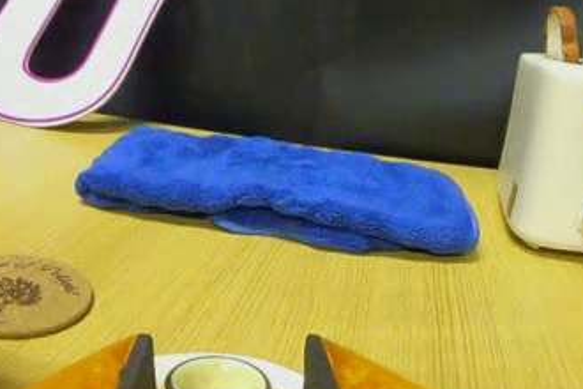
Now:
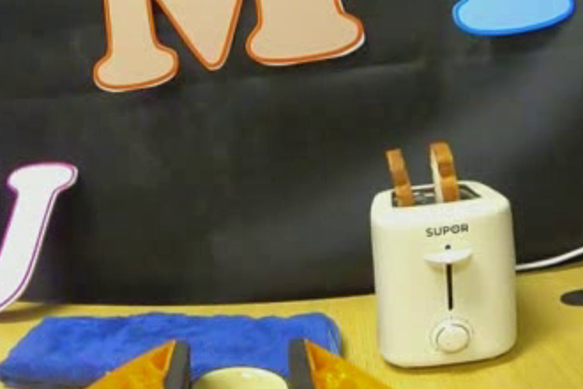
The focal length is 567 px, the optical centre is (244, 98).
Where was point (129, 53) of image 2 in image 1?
out of view
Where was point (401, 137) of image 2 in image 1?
[552, 7]
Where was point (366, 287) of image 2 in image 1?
[486, 158]
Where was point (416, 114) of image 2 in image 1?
out of view
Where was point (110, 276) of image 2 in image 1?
[206, 97]
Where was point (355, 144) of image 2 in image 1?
[500, 4]
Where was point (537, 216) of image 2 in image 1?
out of view
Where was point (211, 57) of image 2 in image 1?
out of view
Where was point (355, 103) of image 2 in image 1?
out of view
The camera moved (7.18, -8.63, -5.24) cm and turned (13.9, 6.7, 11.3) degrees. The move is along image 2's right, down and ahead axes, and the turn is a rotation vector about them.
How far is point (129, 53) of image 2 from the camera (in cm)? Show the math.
In image 1: out of view, so can't triangulate
Depth: about 76.0 cm
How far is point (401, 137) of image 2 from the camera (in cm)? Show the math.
In image 1: (552, 7)
Lens distortion: too large to triangulate
Depth: about 69.2 cm
